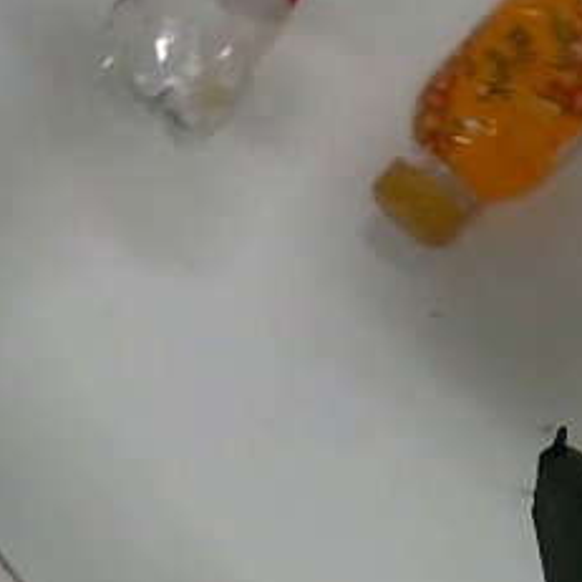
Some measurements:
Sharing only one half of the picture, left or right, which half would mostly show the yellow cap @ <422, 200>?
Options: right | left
right
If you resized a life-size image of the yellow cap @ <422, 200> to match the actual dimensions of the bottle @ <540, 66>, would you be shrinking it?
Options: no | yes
no
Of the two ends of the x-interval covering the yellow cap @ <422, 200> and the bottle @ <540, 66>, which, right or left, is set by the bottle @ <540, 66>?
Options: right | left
right
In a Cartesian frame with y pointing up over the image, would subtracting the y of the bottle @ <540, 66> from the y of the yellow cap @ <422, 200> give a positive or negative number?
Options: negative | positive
negative
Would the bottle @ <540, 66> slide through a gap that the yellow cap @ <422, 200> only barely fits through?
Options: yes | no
no
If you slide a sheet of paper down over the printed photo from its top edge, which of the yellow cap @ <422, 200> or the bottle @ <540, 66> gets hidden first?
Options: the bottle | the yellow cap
the bottle
